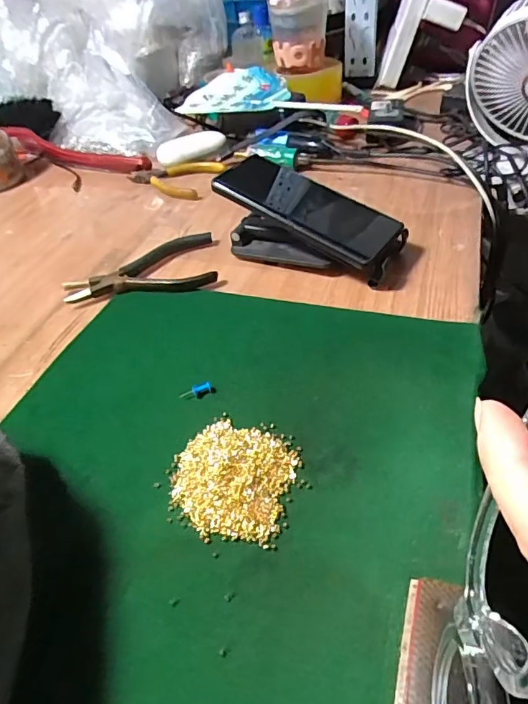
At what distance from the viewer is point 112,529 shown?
27.3 centimetres

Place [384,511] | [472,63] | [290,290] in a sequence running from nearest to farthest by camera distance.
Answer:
[384,511] < [290,290] < [472,63]

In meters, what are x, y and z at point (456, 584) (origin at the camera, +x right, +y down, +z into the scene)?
(0.093, 0.111, 0.229)

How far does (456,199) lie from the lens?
0.50 meters

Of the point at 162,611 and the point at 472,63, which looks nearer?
the point at 162,611

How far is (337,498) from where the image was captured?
0.27 meters

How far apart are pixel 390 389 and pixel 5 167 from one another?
579 mm

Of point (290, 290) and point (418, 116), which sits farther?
point (418, 116)

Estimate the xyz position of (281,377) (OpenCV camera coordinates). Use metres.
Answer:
(0.013, 0.018, 0.343)

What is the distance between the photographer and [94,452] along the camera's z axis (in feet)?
1.03

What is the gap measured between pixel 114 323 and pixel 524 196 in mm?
445

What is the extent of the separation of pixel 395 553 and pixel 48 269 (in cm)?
41.0

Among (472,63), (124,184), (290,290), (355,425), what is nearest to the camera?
(355,425)

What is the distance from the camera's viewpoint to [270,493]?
0.896 ft

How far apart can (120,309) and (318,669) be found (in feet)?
1.02

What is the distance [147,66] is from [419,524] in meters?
0.79

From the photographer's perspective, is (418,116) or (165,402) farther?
(418,116)

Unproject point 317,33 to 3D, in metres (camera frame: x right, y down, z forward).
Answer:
(0.076, -0.449, 0.671)

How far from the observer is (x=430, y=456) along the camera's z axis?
0.928ft

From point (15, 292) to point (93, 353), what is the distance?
137 millimetres

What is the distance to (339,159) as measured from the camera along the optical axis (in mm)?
565

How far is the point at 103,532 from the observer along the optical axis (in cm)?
27.2

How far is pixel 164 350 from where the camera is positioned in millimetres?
376
